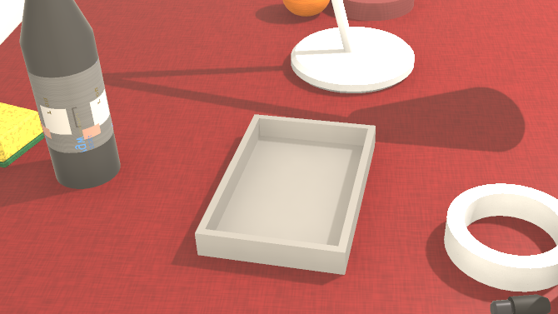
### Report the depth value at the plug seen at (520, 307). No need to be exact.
about 50 cm

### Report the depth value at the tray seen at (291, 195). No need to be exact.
about 64 cm

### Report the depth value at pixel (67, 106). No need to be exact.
about 61 cm

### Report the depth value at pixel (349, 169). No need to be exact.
about 67 cm

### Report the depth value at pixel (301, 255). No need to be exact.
about 56 cm

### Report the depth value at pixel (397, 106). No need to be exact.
about 76 cm

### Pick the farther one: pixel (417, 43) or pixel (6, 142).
pixel (417, 43)

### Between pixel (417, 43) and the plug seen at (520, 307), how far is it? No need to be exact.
about 45 cm

